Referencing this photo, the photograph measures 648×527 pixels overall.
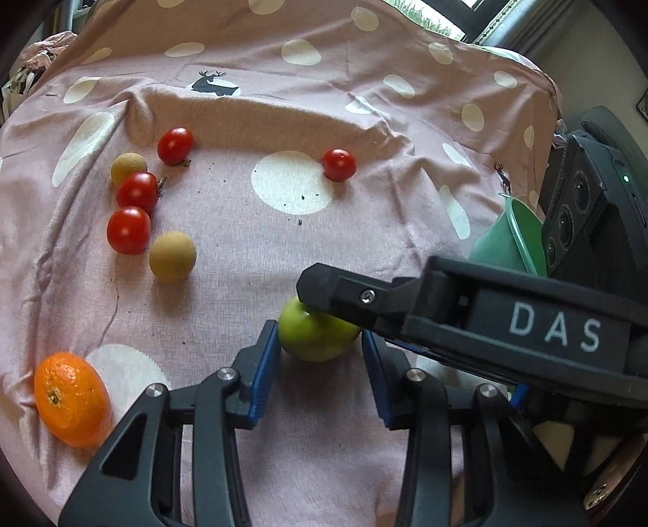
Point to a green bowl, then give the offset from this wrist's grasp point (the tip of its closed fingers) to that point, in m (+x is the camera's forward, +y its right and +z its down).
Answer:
(514, 243), offset (0.007, 0.134, -0.050)

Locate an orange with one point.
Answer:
(72, 399)

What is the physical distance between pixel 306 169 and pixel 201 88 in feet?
0.568

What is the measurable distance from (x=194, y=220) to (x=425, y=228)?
168mm

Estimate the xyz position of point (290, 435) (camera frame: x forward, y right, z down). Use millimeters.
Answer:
(101, -17, 84)

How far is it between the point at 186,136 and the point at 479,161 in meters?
0.522

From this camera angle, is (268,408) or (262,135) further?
(262,135)

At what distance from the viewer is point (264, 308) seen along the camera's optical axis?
0.130m

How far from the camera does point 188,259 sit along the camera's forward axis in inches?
4.27

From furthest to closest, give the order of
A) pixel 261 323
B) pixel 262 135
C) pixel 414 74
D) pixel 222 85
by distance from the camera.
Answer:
pixel 414 74, pixel 222 85, pixel 262 135, pixel 261 323

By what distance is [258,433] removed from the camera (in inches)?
3.79

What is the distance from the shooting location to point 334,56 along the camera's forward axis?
0.312 metres

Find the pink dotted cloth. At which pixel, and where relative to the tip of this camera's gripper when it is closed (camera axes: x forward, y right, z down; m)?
(284,251), offset (0.021, -0.025, -0.043)

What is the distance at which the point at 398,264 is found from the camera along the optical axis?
0.575 ft

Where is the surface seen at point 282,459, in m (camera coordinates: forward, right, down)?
(0.092, -0.021, 0.094)

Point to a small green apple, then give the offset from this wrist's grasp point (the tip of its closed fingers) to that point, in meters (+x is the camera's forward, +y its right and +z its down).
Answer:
(316,335), offset (-0.029, -0.003, -0.006)

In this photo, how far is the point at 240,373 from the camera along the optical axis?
0.080 m

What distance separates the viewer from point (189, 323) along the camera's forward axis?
0.110 metres

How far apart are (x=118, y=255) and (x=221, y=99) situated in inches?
5.64

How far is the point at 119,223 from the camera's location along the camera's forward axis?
3.79 inches

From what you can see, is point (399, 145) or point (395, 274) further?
point (399, 145)
